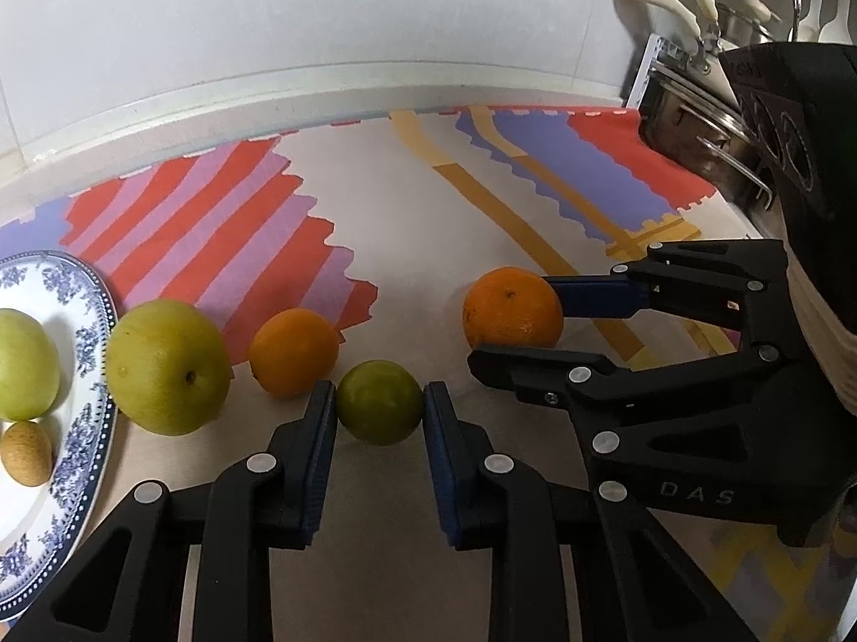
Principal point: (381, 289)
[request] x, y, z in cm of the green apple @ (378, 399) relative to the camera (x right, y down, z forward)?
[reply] [0.0, 2.9, 10.5]
